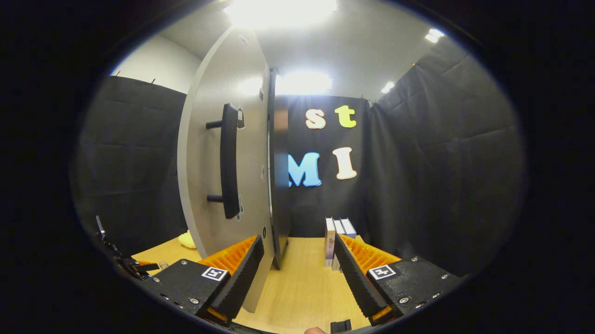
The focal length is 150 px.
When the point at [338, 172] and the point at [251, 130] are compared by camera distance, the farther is the point at [338, 172].
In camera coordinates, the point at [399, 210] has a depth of 707 mm.
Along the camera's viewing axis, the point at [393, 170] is 818 mm out.
